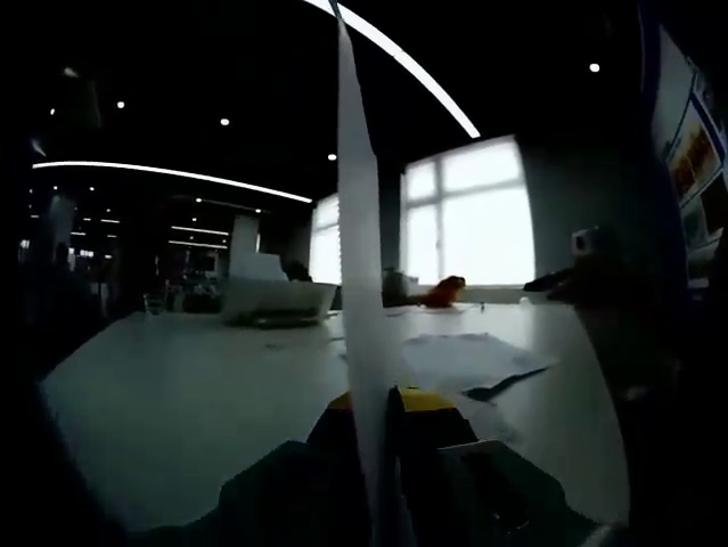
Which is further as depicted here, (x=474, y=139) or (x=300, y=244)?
(x=300, y=244)

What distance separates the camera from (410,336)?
2.031 ft

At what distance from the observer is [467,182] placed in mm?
2495

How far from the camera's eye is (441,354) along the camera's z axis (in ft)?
1.399

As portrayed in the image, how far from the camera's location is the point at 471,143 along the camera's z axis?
2426 mm

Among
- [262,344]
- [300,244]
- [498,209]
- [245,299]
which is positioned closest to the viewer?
[262,344]

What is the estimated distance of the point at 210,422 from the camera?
0.515 ft

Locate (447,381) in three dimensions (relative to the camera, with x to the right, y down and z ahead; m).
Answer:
(0.111, 0.148, 0.290)

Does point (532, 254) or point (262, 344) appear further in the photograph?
point (532, 254)

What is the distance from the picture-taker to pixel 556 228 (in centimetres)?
171.1

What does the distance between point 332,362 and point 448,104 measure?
7.394ft

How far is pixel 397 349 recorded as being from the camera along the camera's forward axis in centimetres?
48.6

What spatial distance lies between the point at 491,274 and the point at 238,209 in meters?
5.394

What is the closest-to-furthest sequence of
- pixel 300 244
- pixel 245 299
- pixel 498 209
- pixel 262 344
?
1. pixel 262 344
2. pixel 245 299
3. pixel 498 209
4. pixel 300 244

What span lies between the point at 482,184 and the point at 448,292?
149.0cm

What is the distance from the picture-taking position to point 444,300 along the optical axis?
170.4cm

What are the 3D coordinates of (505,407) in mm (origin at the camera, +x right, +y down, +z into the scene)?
(150, 147, 197)

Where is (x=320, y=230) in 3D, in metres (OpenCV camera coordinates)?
(-0.866, -0.845, 4.682)

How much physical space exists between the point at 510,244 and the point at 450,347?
6.971ft

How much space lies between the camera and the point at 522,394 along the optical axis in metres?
0.217

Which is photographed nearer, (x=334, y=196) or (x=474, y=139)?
(x=474, y=139)

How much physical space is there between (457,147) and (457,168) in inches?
11.63

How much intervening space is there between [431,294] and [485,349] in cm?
135.8
